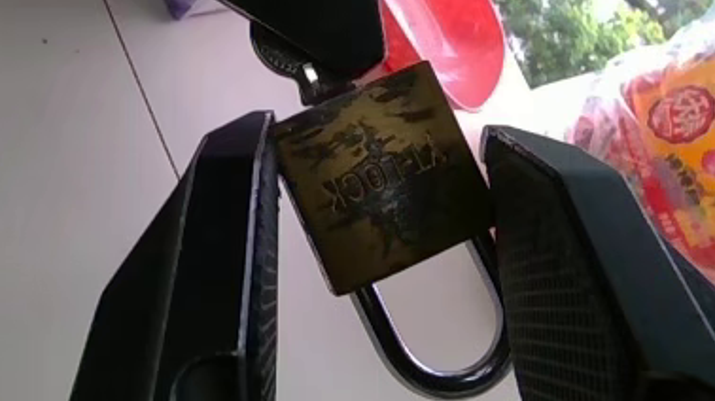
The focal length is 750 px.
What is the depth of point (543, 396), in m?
0.075
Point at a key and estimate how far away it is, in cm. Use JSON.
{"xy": [280, 55], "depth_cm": 10.0}
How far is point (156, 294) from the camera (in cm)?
6.6
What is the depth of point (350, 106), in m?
0.102
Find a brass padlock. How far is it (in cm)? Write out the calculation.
Position in the image: (384, 176)
Edges: (344, 92), (419, 262)
Span in the image = √((419 - 344)² + (262 - 92)²) = 186 px
Physical span ≈ 2.5 cm
Depth = focal length × physical span / span in the image = 750 × 2.5 / 186 = 10.1 cm
